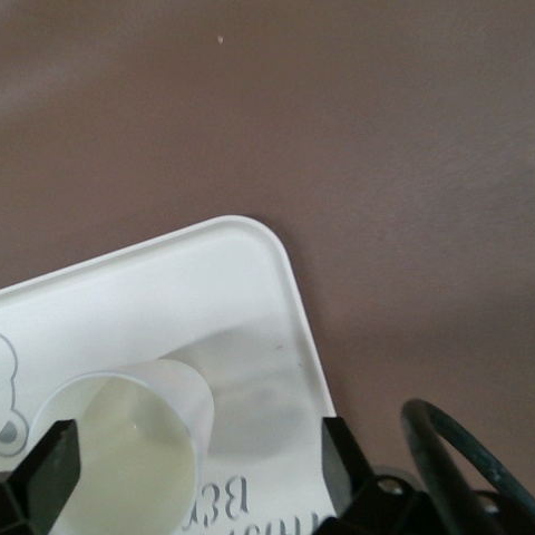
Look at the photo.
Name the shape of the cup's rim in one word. Round
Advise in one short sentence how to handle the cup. Grip it gently and keep it upright, as it may contain liquid.
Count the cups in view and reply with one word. One
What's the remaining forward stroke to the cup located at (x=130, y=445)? 0.068 metres
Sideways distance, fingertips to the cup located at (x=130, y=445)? left by 0.042 metres
